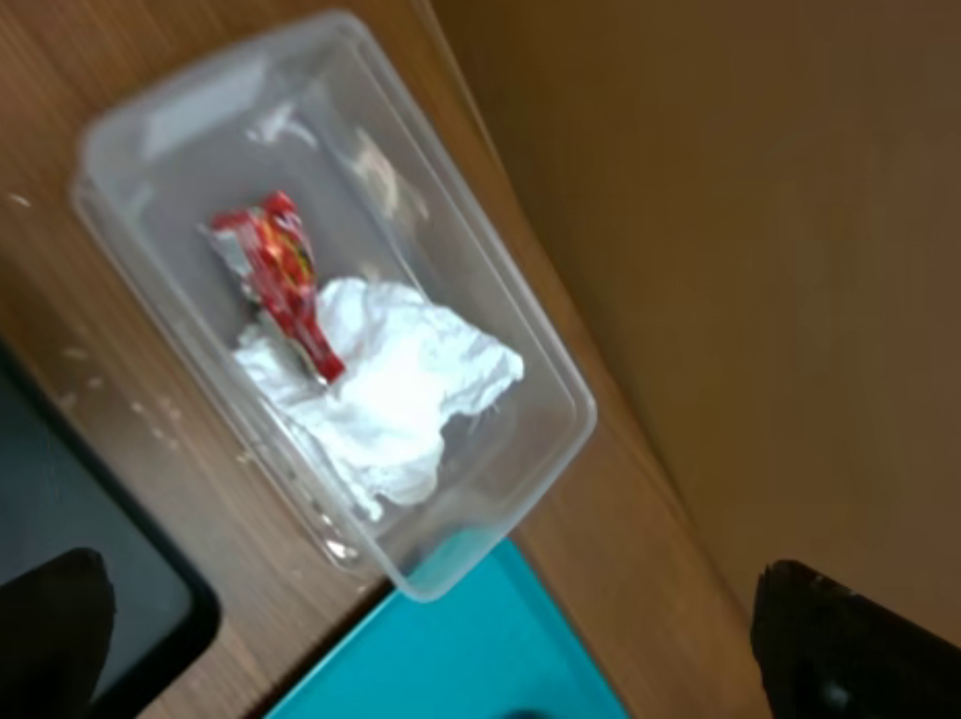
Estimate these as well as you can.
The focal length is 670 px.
Does reaching the red wrapper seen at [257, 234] mean moving the hand left or right?
left

Approach-axis distance from fingertips to the red wrapper, please. Give it in centimetres.
35.7

